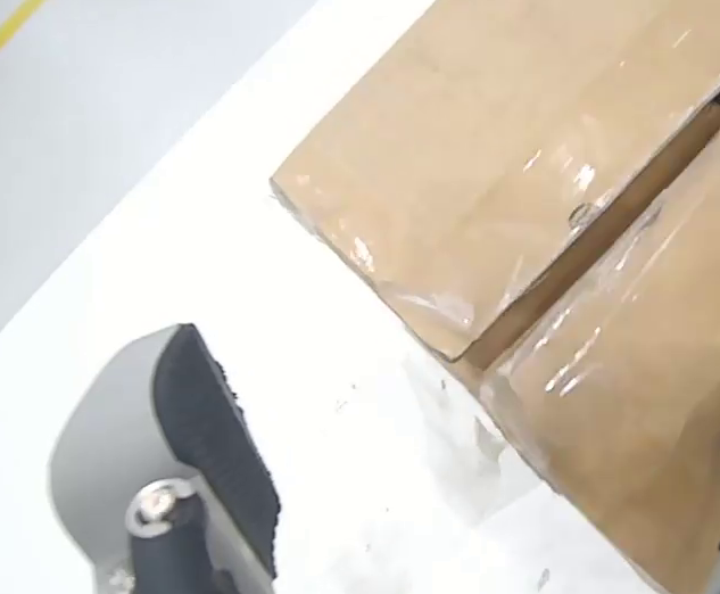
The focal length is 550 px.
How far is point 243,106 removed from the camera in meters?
0.487

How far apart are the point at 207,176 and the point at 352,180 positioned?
0.992ft

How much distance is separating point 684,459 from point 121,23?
1.902m

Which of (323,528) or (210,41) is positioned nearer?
(323,528)

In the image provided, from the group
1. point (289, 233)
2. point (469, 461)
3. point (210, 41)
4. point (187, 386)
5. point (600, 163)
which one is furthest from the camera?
point (210, 41)

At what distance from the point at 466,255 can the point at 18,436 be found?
45.6cm

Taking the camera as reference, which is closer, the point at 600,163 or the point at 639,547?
the point at 639,547

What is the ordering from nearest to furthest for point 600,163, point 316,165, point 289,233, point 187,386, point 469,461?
point 187,386 < point 600,163 < point 316,165 < point 469,461 < point 289,233

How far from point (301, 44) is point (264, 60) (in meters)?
0.035

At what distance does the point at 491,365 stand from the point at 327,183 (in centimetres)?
9.6

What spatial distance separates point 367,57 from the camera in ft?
1.466

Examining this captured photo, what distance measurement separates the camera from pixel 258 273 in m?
0.430

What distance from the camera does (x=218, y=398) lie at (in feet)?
0.373

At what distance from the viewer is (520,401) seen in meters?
0.146

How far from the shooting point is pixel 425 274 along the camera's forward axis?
0.601 ft

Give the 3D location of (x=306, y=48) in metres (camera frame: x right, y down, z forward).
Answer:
(-0.042, -0.202, 0.477)

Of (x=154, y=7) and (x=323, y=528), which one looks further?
(x=154, y=7)

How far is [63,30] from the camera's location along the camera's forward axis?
1804mm

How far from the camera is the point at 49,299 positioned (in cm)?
51.9

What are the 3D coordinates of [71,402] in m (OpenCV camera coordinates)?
(-0.226, 0.084, 0.473)

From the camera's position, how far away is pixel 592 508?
134 mm

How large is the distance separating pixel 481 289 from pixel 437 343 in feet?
0.073

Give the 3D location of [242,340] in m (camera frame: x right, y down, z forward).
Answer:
(-0.083, 0.032, 0.418)
